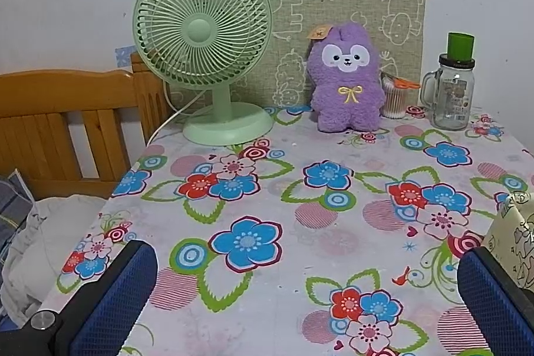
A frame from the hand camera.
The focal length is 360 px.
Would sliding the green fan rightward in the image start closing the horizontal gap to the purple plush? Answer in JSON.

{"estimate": "yes"}

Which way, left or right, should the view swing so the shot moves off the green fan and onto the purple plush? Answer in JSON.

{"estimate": "right"}

